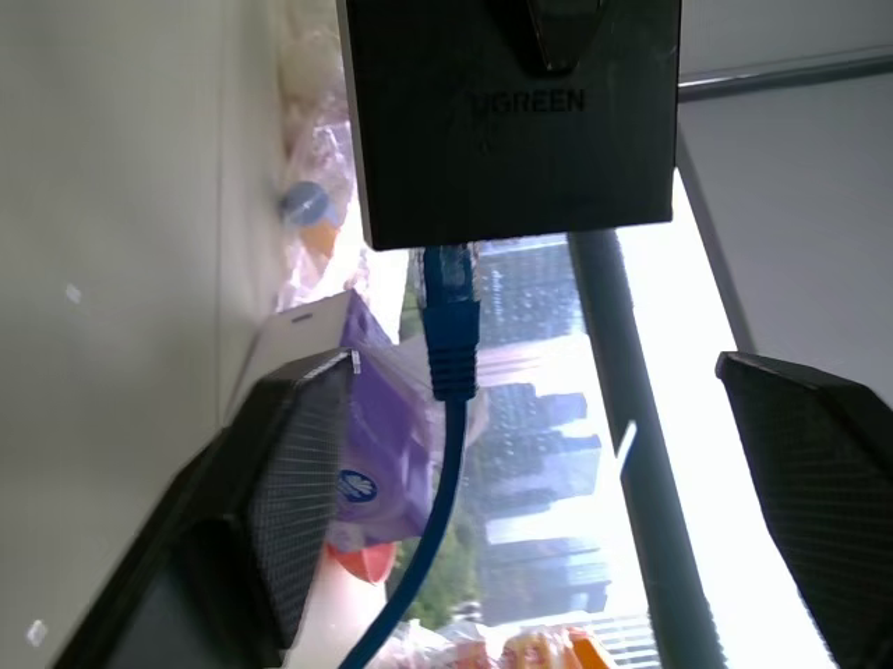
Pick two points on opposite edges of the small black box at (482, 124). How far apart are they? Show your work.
Physical size ≈ 5.4 cm
Opposite edges: (353, 124), (674, 124)
Size in pixels = 674 − 353 = 321 px
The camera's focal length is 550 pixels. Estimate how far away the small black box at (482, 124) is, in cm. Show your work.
Distance from the camera = focal length × physical size / size in pixels = 550 × 5.4 / 321 = 9.3 cm
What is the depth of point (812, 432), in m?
0.074
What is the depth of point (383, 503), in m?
0.283
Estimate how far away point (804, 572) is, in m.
0.077
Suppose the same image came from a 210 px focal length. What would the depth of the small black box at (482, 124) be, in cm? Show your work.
Distance from the camera = focal length × physical size / size in pixels = 210 × 5.4 / 321 = 3.5 cm
